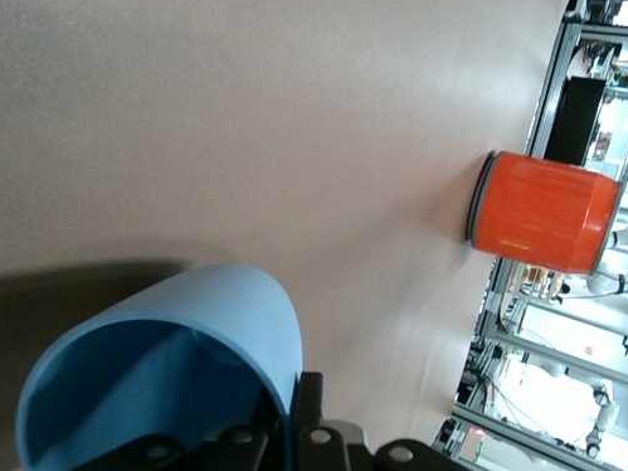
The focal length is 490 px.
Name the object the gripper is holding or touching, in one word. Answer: Cup
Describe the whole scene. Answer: A black gripper has a light blue cup at its fingers, above a plain beige-grey surface. A shiny orange, cup-like object stands farther away near the edge of the surface. Behind it are metal frames, a dark panel, cables and white robot arms.
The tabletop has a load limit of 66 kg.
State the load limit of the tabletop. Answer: 66 kg
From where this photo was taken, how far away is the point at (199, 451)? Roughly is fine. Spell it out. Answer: twelve centimetres
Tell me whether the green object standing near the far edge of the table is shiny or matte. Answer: It's orange, not green, and shiny.
